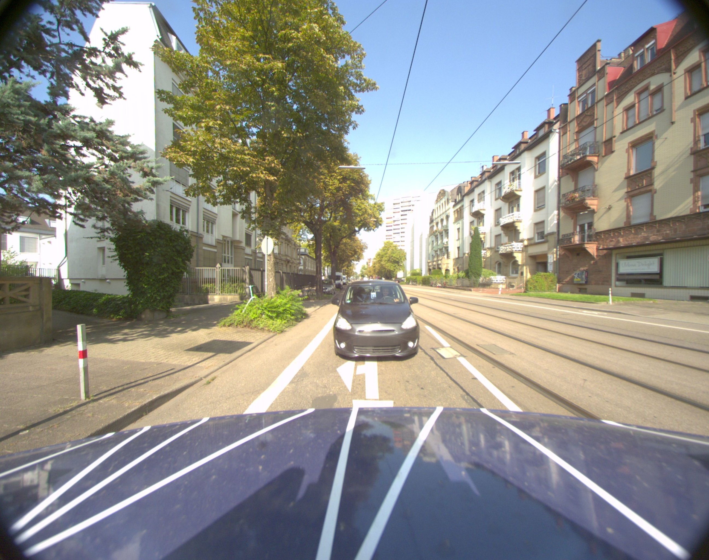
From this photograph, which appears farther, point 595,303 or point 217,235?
point 217,235

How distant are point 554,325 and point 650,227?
50.7 ft

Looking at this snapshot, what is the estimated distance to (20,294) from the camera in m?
4.90

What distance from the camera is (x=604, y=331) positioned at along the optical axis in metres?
7.58

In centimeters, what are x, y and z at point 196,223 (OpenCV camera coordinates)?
(-1263, -467, 1974)

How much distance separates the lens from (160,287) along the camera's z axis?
7.88 metres

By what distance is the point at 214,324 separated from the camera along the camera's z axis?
28.1ft

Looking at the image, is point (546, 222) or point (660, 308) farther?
point (546, 222)

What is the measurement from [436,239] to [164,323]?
55.9m

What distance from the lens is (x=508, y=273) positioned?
3078cm

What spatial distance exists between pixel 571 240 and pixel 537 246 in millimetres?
3788

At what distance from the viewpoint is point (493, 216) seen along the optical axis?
113ft

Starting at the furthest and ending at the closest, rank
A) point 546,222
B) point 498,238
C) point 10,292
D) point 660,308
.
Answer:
point 498,238 → point 546,222 → point 660,308 → point 10,292

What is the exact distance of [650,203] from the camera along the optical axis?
16.4 meters

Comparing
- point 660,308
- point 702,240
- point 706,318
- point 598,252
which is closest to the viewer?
point 706,318

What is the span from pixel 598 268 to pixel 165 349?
2753cm

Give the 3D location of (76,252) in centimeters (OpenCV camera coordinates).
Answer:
(-2410, -259, 2149)

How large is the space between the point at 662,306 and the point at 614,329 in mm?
9671

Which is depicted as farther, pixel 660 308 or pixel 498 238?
pixel 498 238

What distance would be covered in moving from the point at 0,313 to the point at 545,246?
32885mm

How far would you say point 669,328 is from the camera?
338 inches

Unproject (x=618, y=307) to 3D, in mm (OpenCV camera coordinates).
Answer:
(14098, 1328, 13389)

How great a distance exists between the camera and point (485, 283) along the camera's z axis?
105 ft
